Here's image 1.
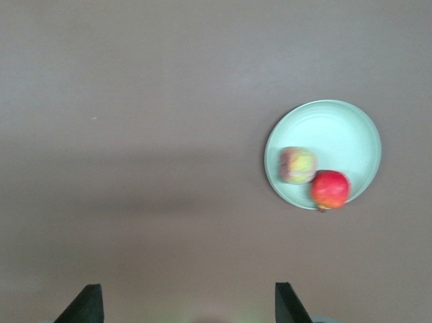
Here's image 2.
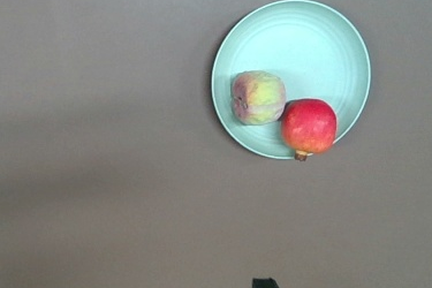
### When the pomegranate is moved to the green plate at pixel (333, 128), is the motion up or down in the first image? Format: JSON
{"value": "up"}

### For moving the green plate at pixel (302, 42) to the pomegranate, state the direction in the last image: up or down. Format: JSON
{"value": "down"}

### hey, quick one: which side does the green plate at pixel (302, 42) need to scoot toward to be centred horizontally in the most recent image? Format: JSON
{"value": "left"}

